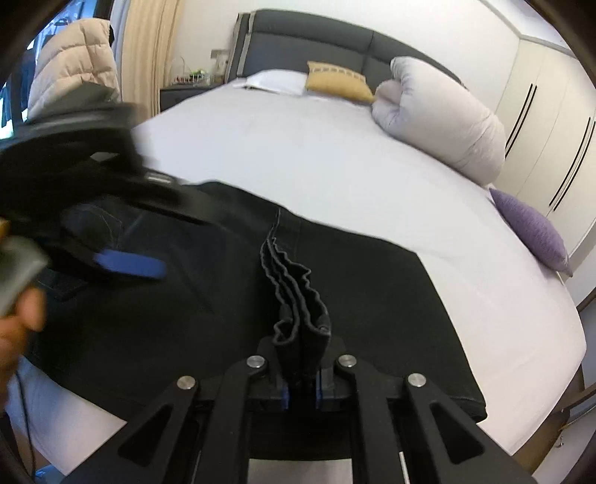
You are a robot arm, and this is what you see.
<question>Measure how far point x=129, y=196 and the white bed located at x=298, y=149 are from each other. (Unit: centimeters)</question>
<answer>~41.9 cm.</answer>
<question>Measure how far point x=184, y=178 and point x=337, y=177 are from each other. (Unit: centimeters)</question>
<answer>~26.5 cm.</answer>
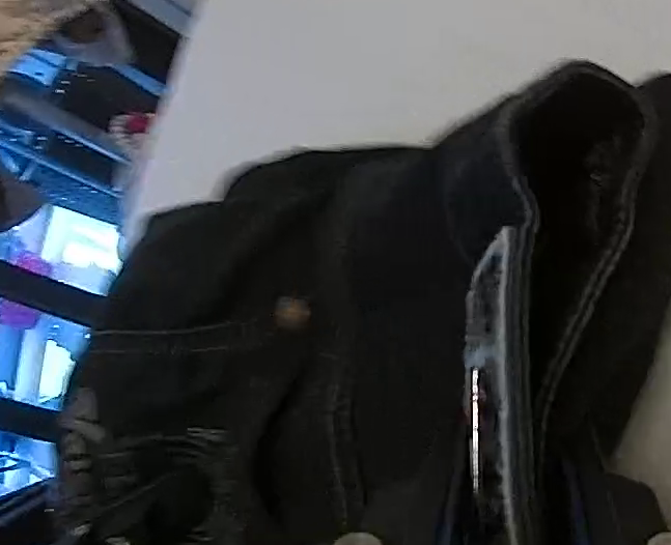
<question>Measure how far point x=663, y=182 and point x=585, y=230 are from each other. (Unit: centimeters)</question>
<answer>~2.9 cm.</answer>
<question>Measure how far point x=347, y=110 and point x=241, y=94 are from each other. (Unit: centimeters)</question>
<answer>~10.3 cm.</answer>
